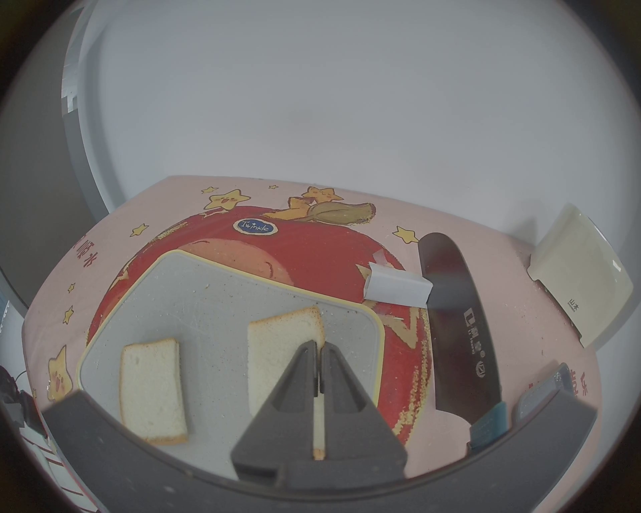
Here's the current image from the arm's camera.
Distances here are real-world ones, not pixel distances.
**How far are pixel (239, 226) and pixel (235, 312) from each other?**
About 136mm.

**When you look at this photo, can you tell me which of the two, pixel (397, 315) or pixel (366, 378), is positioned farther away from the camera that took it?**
Pixel (397, 315).

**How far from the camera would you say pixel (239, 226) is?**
About 230mm.

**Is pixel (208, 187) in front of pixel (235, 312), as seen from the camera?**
Nope.

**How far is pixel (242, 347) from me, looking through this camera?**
About 116mm.

